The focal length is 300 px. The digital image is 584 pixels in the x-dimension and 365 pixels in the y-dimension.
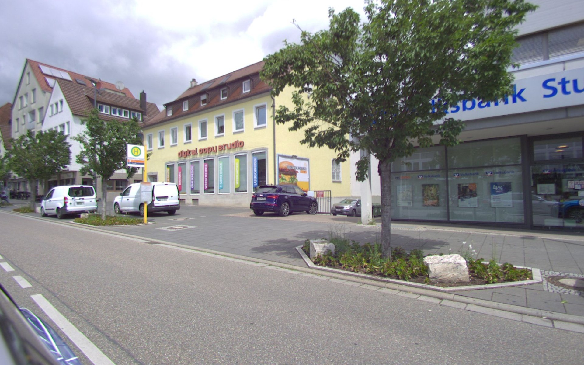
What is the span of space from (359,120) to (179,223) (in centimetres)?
1004

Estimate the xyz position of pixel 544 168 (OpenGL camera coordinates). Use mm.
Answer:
(8434, 424, -9953)

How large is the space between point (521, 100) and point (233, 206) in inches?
698

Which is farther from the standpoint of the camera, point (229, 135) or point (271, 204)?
point (229, 135)

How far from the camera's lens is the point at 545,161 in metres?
9.99

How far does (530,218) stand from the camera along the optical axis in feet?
32.3

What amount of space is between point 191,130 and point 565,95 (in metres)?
23.3

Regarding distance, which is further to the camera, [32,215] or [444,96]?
[32,215]

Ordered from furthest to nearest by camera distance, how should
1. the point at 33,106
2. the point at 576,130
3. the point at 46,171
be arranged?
the point at 33,106
the point at 46,171
the point at 576,130

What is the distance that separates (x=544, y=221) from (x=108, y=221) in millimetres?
16408

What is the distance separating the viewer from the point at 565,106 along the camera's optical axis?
25.4 ft

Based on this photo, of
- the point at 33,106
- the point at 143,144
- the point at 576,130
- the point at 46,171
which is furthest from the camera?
the point at 33,106

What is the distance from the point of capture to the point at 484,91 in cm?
502

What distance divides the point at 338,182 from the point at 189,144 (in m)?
13.1

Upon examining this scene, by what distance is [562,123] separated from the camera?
865 centimetres

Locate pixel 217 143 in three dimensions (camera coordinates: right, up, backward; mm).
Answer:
(-5424, 2849, -23352)

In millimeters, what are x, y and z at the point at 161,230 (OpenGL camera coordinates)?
(-4667, -1750, -11233)

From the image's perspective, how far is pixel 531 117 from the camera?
8.14 m

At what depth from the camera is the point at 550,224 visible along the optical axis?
10.2 m

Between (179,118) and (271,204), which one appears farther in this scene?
(179,118)

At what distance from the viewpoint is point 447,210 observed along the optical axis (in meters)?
11.5

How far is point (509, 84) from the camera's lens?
15.1 ft

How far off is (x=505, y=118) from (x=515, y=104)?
421mm
